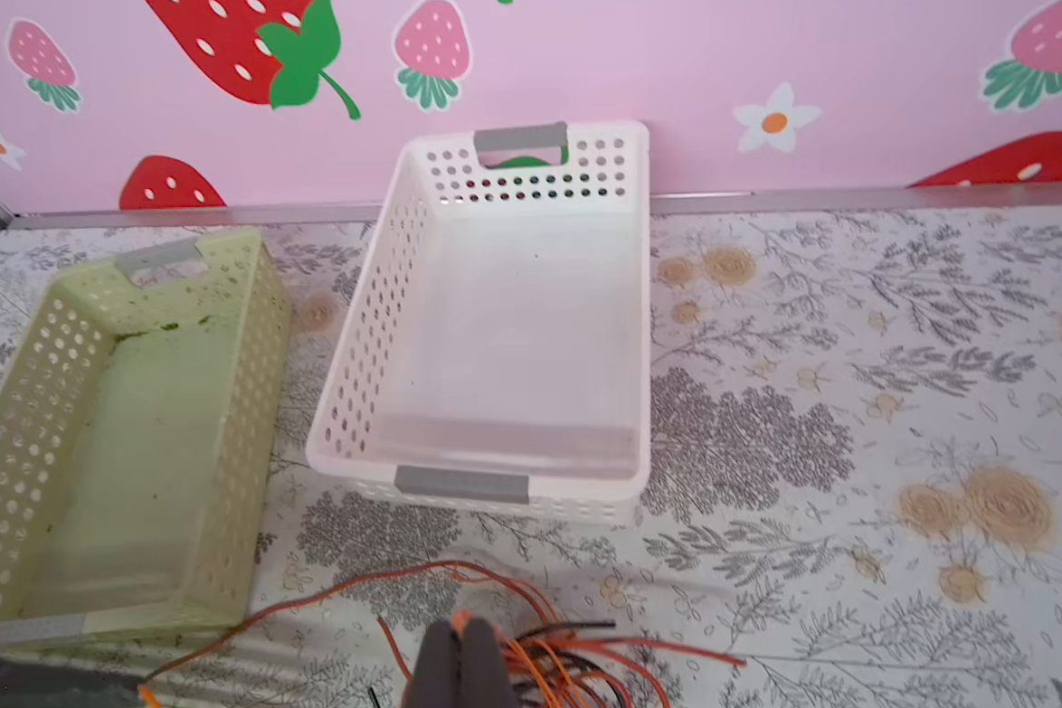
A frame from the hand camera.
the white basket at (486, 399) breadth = 22.9 cm
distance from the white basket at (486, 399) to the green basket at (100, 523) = 32.2 cm
